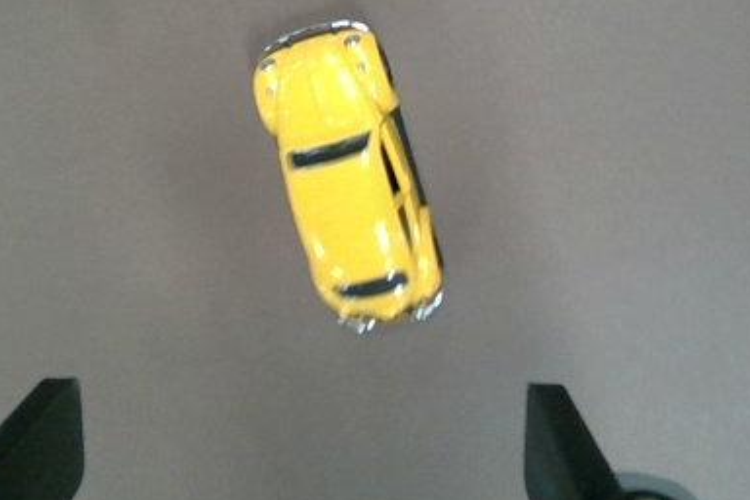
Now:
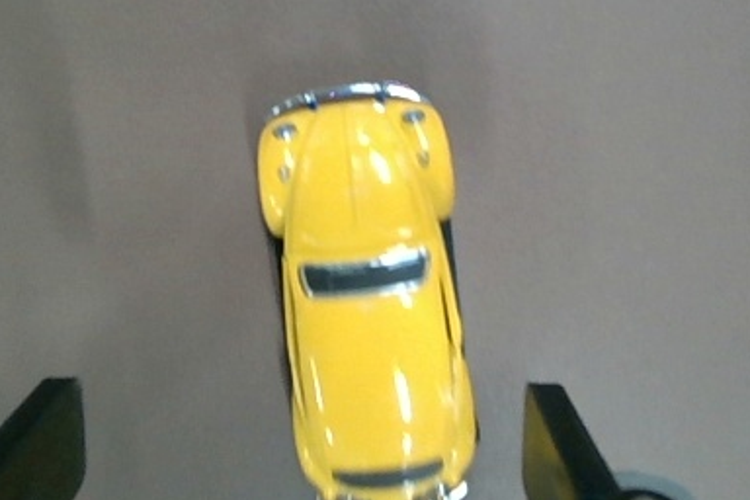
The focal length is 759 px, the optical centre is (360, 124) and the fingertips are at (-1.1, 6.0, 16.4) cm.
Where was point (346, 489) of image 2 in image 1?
[349, 301]
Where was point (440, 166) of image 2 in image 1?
[375, 72]
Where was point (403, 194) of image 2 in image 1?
[348, 93]
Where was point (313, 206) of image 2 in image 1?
[291, 111]
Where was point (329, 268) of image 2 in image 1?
[306, 151]
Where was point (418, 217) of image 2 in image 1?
[361, 108]
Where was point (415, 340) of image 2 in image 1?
[367, 191]
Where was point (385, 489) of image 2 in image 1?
[372, 297]
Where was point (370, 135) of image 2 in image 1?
[323, 57]
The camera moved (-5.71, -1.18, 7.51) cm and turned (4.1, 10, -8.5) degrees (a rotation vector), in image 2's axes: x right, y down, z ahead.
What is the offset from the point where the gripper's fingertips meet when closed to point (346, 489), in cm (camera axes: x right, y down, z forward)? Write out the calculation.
Match in image 1: (349, 301)
Lens distortion: small
With the camera's turn undone = (349, 301) rotated by (-4.1, -10, 8.5) degrees = (182, 350)
Shift in x = 182 - 346 = -164 px
Pixels from centre = 182 - 360 = -178 px
Depth = (focal length * move right - pixels from centre * move ahead) / shift = (759 * (-5.71) - (-178) * 7.51) / (-164) = (-4333.89 - (-1336.78)) / (-164) = -2997.11 / (-164) = 18.3 cm
Right of the camera = (x - centre x) * depth / focal length = (346 - 360) * 18.3 / 759 = -0.3 cm
Down from the camera = (y - centre y) * depth / focal length = (489 - 124) * 18.3 / 759 = 8.8 cm
Offset = (right, down, depth) - fingertips = (-0.3, 8.8, 18.3) - (-1.1, 6.0, 16.4) = (0.8, 2.8, 1.9) cm
Between the fingers? no
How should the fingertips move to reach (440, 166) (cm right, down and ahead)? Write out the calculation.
Match in image 1: (375, 72)
Lens distortion: small
With the camera's turn undone = (375, 72) rotated by (-4.1, -10, 8.5) degrees = (246, 119)
Shift in x = 246 - 440 = -194 px
Pixels from centre = 246 - 360 = -114 px
Depth = (focal length * move right - pixels from centre * move ahead) / shift = (759 * (-5.71) - (-114) * 7.51) / (-194) = (-4333.89 - (-856.14)) / (-194) = -3477.75 / (-194) = 17.9 cm
Right of the camera = (x - centre x) * depth / focal length = (440 - 360) * 17.9 / 759 = 1.9 cm
Down from the camera = (y - centre y) * depth / focal length = (166 - 124) * 17.9 / 759 = 1.0 cm
Offset = (right, down, depth) - fingertips = (1.9, 1.0, 17.9) - (-1.1, 6.0, 16.4) = (3.0, -5.0, 1.5) cm
Between the fingers? no
